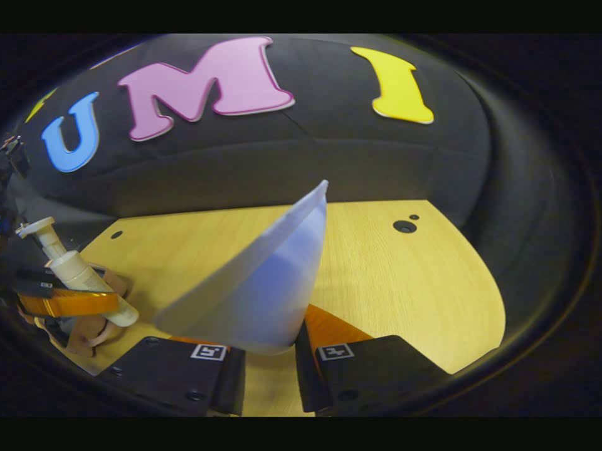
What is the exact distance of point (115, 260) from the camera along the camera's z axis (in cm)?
32.9

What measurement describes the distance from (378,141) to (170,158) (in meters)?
0.514

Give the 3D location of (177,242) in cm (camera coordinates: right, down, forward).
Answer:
(-30.6, 4.3, 40.2)

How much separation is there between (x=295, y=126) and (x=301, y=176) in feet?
0.504

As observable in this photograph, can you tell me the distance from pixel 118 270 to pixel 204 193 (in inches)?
14.02

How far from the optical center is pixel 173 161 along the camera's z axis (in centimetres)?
37.2

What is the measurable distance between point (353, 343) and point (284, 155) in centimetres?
42.1

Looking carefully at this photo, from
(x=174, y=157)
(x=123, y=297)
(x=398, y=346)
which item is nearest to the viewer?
(x=398, y=346)

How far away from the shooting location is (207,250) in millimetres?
378

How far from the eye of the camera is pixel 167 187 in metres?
0.435

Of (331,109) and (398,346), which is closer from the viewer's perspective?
(398,346)

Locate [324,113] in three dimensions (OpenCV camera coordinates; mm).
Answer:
(64, -272, 327)

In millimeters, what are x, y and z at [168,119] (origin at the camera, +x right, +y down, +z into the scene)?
(-280, -293, 278)

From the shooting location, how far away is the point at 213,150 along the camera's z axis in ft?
1.228

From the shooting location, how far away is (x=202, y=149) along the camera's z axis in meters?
0.365

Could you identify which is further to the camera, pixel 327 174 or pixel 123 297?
pixel 327 174

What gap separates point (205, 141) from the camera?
1.153 feet

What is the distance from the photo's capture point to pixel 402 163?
42.9 cm

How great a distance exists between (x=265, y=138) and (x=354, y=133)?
201 millimetres

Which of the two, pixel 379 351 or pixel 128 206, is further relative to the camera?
pixel 128 206

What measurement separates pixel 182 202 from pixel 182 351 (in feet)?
1.804

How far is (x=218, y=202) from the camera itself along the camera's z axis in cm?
50.7

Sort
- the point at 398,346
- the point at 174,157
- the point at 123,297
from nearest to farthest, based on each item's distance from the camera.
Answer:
1. the point at 398,346
2. the point at 123,297
3. the point at 174,157
